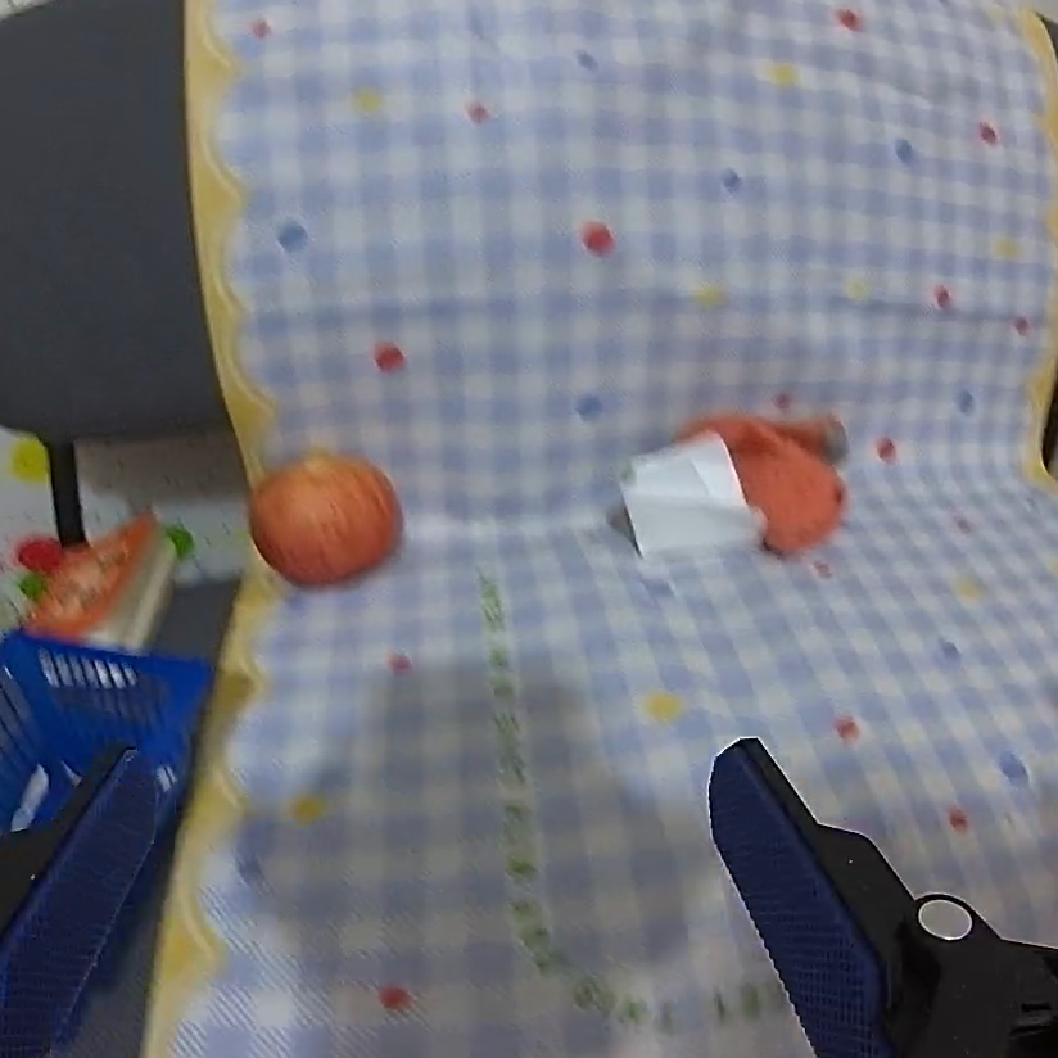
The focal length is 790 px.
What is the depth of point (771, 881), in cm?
8.9
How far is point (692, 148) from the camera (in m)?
0.377
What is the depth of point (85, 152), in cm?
36.6
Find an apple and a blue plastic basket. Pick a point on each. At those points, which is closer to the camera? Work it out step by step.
Apple: at (326, 516), depth ≈ 41.3 cm
Blue plastic basket: at (25, 786), depth ≈ 31.5 cm
Compare the depths: 31.5 < 41.3
Answer: blue plastic basket
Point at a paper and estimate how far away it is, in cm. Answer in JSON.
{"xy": [682, 503], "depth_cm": 40.8}
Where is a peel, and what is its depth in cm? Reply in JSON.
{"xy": [789, 484], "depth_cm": 40.5}
